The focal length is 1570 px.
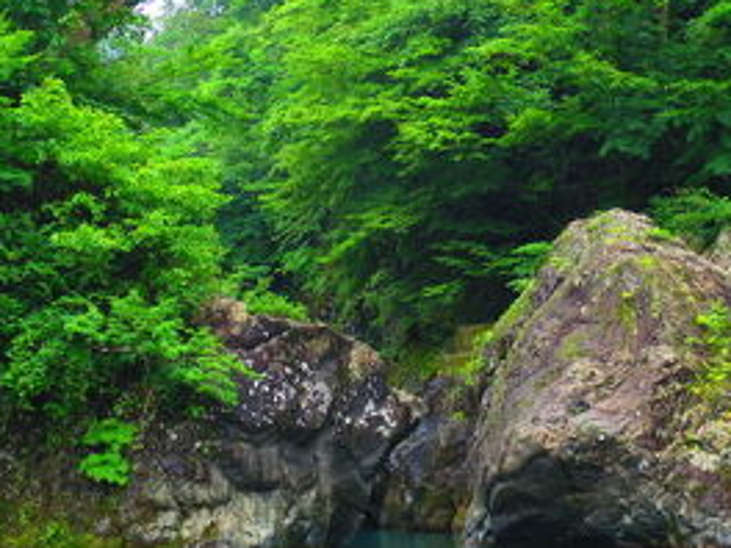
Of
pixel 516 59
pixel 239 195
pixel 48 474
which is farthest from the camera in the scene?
pixel 239 195

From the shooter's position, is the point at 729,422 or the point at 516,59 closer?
the point at 729,422

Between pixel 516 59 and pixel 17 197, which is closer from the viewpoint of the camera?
pixel 17 197

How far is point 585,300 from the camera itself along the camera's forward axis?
21.2 m

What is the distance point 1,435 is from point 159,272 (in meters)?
2.58

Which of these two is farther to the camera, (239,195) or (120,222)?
(239,195)

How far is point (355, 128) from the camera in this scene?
27614 millimetres

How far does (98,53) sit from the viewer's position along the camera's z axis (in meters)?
21.5

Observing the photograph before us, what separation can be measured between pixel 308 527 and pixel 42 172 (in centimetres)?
537

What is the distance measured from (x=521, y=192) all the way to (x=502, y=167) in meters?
0.84

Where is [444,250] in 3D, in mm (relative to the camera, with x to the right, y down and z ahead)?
(1406, -423, 27918)

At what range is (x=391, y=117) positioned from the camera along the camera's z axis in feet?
88.8

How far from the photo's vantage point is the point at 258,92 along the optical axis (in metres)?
38.0

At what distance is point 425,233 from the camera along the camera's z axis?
28.1m

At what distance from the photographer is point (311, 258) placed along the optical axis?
3114cm

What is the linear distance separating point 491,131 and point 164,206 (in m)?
10.5

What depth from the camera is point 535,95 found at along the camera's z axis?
86.6 ft

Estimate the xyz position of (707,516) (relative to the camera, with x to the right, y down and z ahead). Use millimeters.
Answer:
(4281, 3024, 19707)

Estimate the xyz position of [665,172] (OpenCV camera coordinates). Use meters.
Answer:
(5.41, -1.82, 28.03)

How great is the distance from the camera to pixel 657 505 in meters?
19.9

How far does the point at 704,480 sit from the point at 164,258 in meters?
7.27

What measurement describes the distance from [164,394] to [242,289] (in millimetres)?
16098

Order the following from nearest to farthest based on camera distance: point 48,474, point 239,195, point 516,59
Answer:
point 48,474, point 516,59, point 239,195
